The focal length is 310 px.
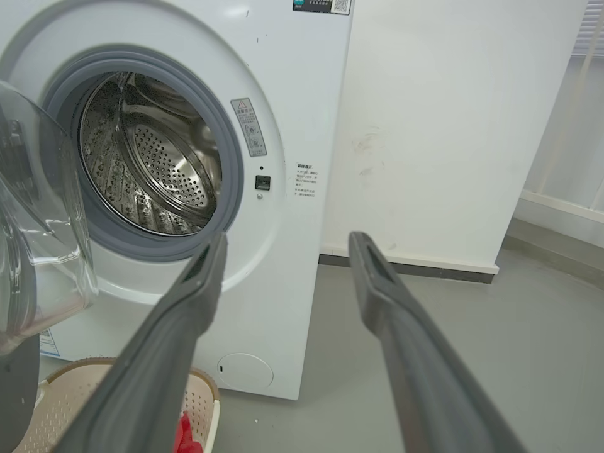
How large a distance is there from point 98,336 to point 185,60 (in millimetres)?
558

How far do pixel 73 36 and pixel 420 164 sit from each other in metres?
0.920

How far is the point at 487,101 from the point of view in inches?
36.40

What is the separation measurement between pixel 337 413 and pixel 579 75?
148.4 centimetres

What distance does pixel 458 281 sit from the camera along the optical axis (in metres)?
1.164

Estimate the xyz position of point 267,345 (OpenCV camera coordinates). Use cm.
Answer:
(-6.8, 22.2, 58.4)

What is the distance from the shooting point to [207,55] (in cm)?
39.8

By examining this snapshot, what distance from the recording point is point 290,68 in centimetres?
38.6

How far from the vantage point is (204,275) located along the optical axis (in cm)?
9.0

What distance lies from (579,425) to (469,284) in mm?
526

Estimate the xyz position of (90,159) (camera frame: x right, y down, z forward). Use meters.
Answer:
(-0.502, -0.158, 0.701)

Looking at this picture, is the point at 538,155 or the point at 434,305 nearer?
the point at 434,305

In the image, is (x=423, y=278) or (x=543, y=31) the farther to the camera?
(x=423, y=278)

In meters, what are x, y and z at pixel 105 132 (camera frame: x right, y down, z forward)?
(-0.500, -0.239, 0.755)

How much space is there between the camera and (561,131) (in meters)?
1.298

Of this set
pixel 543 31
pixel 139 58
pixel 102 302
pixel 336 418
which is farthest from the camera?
pixel 543 31

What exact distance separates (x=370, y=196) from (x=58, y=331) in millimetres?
919

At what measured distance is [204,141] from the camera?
0.819 meters

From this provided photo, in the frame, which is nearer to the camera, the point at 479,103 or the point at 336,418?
the point at 336,418

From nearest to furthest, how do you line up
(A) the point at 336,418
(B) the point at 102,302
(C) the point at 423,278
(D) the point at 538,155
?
(B) the point at 102,302, (A) the point at 336,418, (C) the point at 423,278, (D) the point at 538,155

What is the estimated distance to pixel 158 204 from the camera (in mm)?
838

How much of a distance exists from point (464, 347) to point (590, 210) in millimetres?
1016

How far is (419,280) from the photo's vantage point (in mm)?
1155
